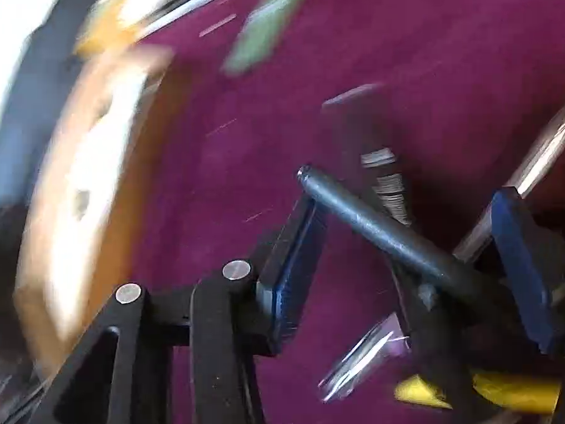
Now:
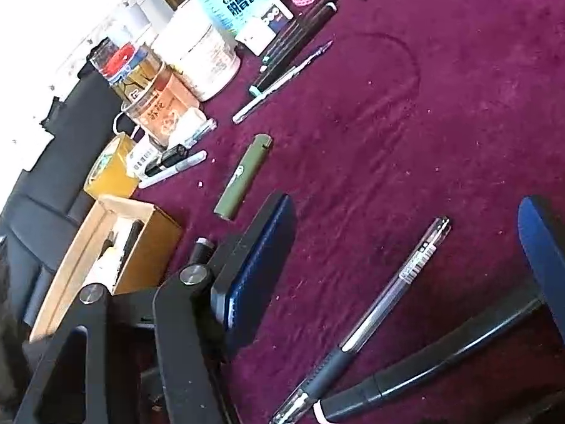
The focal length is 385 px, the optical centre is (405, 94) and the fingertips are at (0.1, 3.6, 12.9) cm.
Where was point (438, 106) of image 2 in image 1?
out of view
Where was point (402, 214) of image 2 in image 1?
[505, 83]
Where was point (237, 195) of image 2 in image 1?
[276, 35]
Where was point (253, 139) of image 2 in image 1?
out of view
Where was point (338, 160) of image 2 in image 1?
out of view
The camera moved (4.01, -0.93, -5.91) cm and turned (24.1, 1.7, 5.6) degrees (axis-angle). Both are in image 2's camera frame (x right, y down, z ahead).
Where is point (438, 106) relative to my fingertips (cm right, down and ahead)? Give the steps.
In image 1: out of view, so can't triangulate
Estimated depth ≈ 25.0 cm
Right of the camera = (x - centre x) * depth / focal length = (438 - 405) * 25.0 / 385 = 2.1 cm
Down from the camera = (y - centre y) * depth / focal length = (106 - 94) * 25.0 / 385 = 0.8 cm
Offset = (right, down, depth) - fingertips = (2.1, 0.8, 25.0) - (0.1, 3.6, 12.9) = (2.0, -2.8, 12.1) cm
Would the fingertips close on that exact spot? no
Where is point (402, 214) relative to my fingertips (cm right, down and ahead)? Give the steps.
In image 1: (505, 83)
Lens distortion: small
With the camera's turn undone = (505, 83) rotated by (-24.1, -1.7, -5.6) degrees = (507, 242)
Parallax in x = 507 - 402 = 105 px
Pixels from centre = 507 - 405 = 102 px
Depth = (focal length * move right - pixels from centre * move ahead) / parallax = (385 * 4.01 - 102 * (-5.91)) / 105 = (1543.85 - (-602.82)) / 105 = 2146.67 / 105 = 20.4 cm
Right of the camera ≈ -0.2 cm
Down from the camera ≈ 6.6 cm
Offset = (right, down, depth) - fingertips = (-0.2, 6.6, 20.4) - (0.1, 3.6, 12.9) = (-0.3, 3.0, 7.5) cm
Would the fingertips close on that exact spot? no
